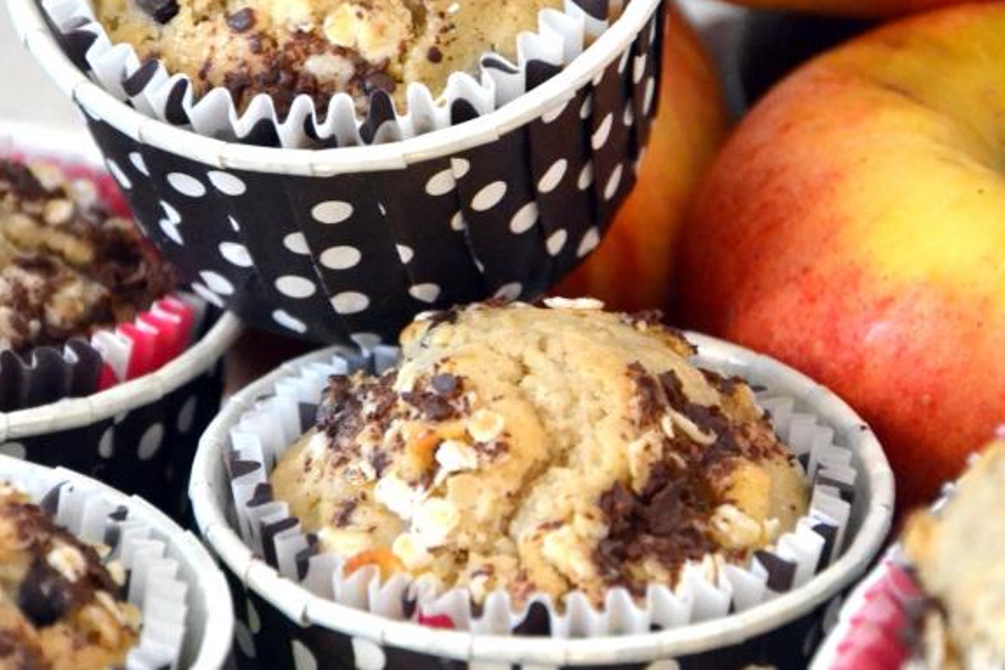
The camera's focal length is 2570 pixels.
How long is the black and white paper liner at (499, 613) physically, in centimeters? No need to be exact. 6
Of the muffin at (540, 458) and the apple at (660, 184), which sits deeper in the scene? apple
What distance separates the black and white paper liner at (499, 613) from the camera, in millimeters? 243
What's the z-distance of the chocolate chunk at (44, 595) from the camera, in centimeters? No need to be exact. 24
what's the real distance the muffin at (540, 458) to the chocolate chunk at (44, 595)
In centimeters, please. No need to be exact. 5
